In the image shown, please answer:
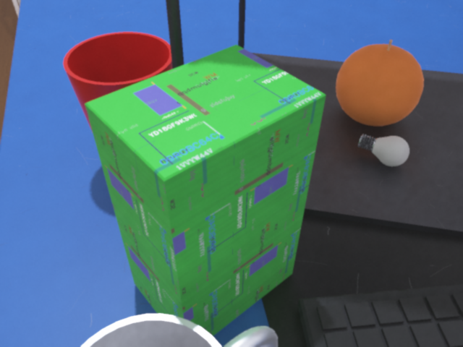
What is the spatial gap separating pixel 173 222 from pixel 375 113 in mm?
287

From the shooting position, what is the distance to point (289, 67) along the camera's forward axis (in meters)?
0.531

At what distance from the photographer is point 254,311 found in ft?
0.986

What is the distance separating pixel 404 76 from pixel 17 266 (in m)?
0.367

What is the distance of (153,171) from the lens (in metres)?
0.171

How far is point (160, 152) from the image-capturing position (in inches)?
6.99

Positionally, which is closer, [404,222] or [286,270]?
[286,270]

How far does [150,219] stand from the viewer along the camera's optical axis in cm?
20.4

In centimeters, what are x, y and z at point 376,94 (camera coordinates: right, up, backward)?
(13.5, 7.4, -39.5)

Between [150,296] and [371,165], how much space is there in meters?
0.237

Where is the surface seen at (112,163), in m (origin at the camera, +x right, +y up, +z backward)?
(-0.060, 0.005, -0.212)

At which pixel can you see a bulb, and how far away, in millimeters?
[386,149], 384 millimeters

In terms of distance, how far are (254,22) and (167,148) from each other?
52.0 cm

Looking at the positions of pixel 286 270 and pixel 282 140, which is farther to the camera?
pixel 286 270

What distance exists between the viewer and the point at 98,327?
29.1 centimetres

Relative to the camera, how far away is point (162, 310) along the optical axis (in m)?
0.278

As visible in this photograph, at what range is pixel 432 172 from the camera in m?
0.394

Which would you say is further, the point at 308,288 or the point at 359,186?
the point at 359,186
